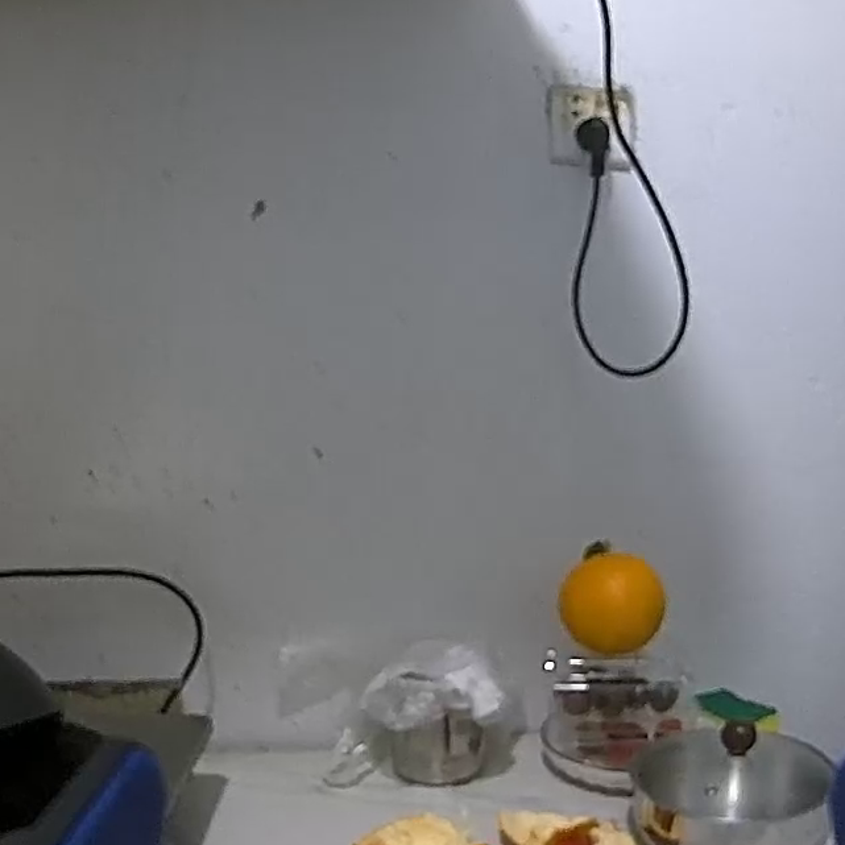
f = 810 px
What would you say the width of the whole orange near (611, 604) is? 8.9 cm
